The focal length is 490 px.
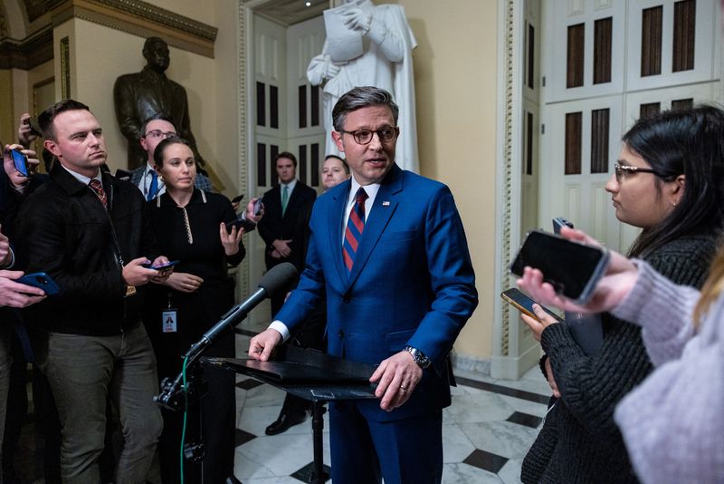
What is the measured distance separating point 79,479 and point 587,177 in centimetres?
376

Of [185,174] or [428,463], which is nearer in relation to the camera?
[428,463]

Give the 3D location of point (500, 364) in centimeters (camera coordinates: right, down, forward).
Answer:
(109, 96, 389)

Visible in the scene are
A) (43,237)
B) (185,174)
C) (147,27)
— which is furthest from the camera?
(147,27)

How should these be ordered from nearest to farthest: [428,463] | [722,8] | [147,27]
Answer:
[722,8] → [428,463] → [147,27]

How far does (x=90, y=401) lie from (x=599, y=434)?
5.84 feet

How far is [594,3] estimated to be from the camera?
3.77 metres

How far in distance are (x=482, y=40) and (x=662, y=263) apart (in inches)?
134

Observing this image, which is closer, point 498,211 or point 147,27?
point 498,211

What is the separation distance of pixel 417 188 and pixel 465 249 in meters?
0.23

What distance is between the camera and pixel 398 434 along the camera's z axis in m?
1.37

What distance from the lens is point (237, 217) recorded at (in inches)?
97.9

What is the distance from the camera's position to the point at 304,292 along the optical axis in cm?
165

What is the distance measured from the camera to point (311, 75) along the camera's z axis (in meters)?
4.11

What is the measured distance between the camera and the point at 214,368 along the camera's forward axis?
2.24 m

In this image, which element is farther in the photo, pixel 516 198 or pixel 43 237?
pixel 516 198

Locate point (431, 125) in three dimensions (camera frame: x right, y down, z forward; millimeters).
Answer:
(582, -978, 4156)

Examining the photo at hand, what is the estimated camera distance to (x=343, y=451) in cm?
151

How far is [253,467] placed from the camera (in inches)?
102

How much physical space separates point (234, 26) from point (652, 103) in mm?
4271

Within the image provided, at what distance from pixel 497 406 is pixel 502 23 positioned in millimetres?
2762

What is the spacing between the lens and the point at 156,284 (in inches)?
88.7

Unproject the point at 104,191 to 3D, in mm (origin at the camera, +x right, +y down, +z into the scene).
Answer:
(-1051, -205, 2018)
